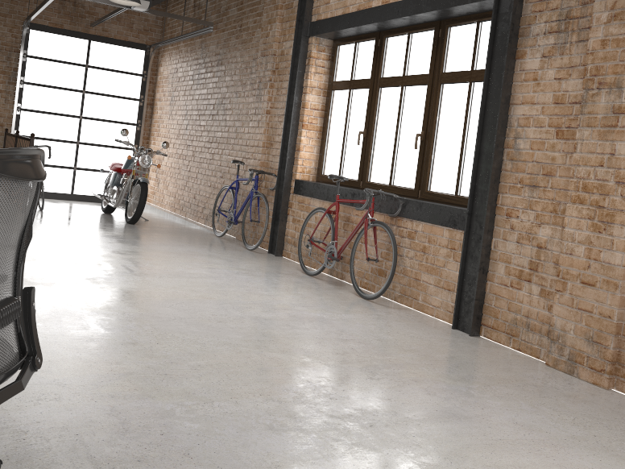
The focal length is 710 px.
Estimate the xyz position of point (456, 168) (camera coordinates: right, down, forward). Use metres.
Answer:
(1.24, -0.57, 6.12)

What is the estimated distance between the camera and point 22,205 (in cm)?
201

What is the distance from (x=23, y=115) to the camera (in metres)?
12.6

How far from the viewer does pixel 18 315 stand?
204 centimetres

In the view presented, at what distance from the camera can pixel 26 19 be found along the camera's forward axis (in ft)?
39.0

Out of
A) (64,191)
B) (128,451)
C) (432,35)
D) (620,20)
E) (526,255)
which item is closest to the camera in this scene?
(128,451)

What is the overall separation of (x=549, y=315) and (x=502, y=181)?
104 centimetres

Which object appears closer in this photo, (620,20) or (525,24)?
(620,20)

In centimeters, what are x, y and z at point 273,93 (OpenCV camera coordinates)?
(-49, -177, 885)

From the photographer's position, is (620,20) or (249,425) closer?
(249,425)

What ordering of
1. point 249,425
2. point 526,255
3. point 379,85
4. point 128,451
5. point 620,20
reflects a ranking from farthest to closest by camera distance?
point 379,85, point 526,255, point 620,20, point 249,425, point 128,451

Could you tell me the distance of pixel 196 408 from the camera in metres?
3.21

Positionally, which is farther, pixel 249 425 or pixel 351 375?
pixel 351 375

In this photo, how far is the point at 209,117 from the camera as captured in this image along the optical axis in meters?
10.8

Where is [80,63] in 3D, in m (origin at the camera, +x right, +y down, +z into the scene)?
(-4.27, -3.14, 12.94)

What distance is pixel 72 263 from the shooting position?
6.27 m

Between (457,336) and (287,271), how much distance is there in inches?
95.2

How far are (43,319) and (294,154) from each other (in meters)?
4.35

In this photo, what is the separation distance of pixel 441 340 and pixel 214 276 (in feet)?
7.67

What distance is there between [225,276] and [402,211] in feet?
5.62

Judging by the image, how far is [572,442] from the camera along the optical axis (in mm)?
3363

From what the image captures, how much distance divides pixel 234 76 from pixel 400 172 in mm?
4067

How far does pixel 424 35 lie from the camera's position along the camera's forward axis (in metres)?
6.61
